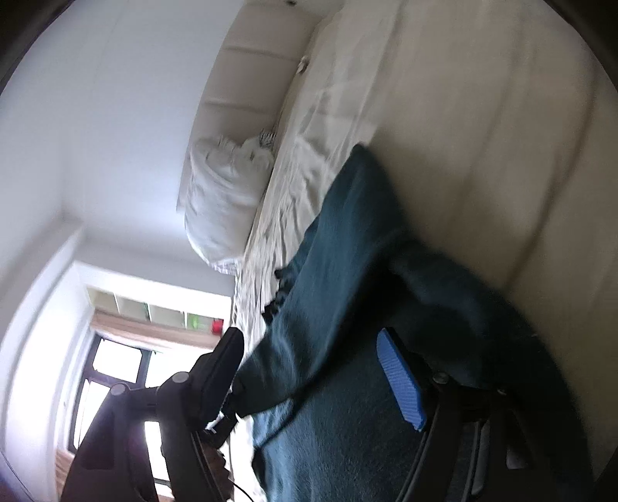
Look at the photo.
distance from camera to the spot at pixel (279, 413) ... 27 cm
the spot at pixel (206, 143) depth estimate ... 112 cm
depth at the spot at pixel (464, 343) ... 9 cm
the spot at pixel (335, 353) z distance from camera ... 19 cm
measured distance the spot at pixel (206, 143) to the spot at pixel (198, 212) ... 42 cm
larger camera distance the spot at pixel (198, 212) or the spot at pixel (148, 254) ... the spot at pixel (148, 254)
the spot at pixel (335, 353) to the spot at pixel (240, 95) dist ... 172 cm
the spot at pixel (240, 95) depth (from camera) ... 125 cm
